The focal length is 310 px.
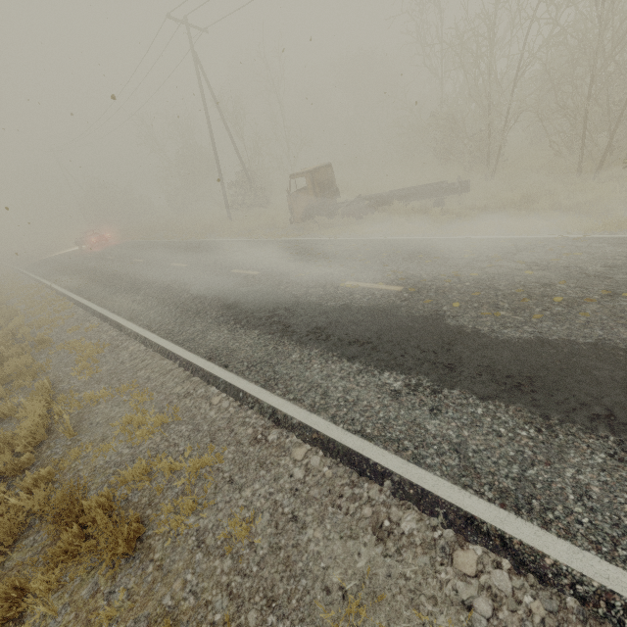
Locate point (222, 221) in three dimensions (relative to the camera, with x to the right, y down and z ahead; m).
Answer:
(-6.74, -6.82, 23.33)

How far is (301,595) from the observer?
2.70 meters

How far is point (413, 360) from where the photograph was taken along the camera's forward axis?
15.3 ft

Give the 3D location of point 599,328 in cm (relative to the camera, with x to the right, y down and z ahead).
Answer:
(388, 21, 426)

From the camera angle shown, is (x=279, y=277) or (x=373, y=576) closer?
(x=373, y=576)

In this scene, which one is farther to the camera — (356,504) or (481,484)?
(356,504)

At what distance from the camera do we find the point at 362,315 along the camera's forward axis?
6090 mm

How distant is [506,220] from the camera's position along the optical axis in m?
9.54

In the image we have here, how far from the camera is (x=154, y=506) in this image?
150 inches

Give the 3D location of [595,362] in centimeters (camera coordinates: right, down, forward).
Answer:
(340, 60, 378)

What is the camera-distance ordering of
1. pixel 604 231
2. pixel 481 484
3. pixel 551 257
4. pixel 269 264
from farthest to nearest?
pixel 269 264 → pixel 604 231 → pixel 551 257 → pixel 481 484

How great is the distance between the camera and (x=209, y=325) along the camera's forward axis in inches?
297

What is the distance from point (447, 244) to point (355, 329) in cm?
458

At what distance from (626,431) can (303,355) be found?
406cm

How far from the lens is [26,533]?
12.8 feet

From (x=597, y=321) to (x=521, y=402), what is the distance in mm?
1983

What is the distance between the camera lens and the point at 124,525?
11.4 ft

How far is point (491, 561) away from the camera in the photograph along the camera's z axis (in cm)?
255

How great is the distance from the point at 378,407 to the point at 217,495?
7.31ft

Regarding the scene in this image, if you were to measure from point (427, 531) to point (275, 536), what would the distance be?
4.86 feet

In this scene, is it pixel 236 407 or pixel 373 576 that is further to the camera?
pixel 236 407

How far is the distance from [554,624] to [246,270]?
32.5ft

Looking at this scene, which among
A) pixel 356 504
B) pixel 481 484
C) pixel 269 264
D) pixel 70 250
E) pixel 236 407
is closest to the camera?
pixel 481 484
